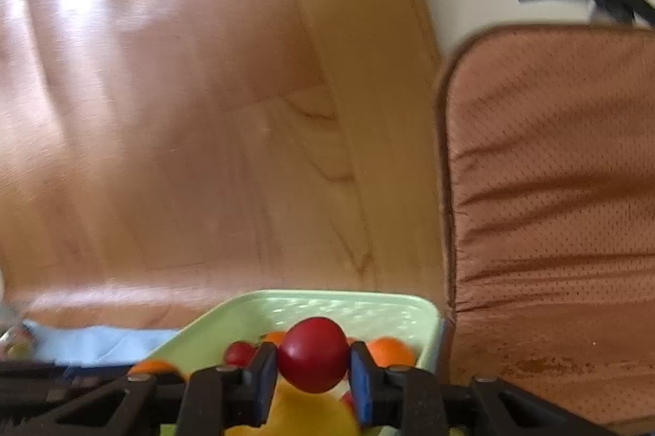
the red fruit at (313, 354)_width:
26 millimetres
